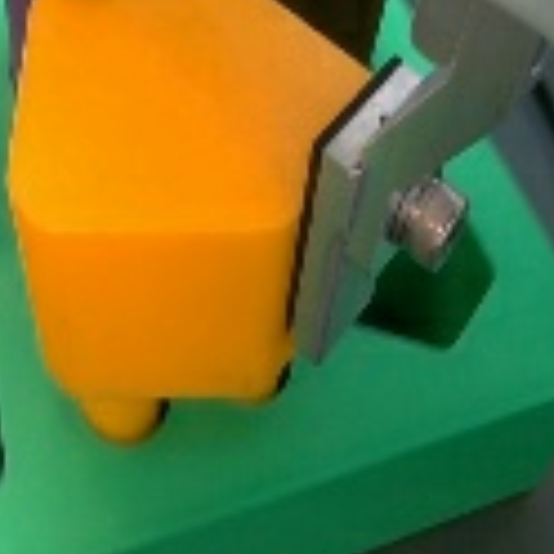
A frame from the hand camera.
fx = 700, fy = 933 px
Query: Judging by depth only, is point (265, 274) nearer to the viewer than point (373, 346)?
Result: Yes
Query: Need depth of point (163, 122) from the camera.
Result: 0.112 meters
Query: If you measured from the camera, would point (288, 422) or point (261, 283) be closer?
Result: Point (261, 283)
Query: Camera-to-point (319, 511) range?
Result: 0.168 meters
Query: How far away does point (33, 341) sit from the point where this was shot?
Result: 0.162 meters
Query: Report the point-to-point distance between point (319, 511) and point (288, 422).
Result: 0.019 meters
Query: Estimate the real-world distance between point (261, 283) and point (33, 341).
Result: 0.077 meters
